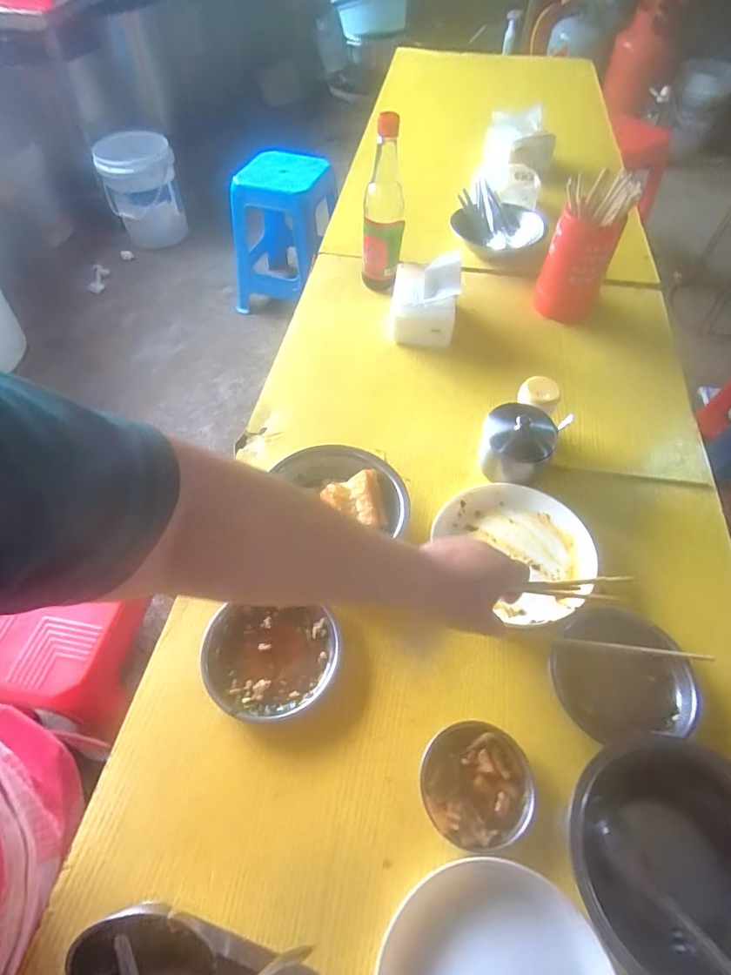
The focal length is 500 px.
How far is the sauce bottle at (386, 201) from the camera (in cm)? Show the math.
Endpoints: (386, 111), (382, 292)
Actual size ≈ 27.6 cm
Size in the image = √((386 − 382)² + (292 − 111)²) = 181 px
Depth = focal length × actual size ÷ size in the image = 500 × 27.6 ÷ 181 = 76.2 cm
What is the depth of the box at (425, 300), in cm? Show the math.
Endpoints: (444, 254), (443, 349)
Actual size ≈ 14.5 cm
Size in the image = √((444 − 443)² + (349 − 254)²) = 95 px
Depth = focal length × actual size ÷ size in the image = 500 × 14.5 ÷ 95 = 76.3 cm
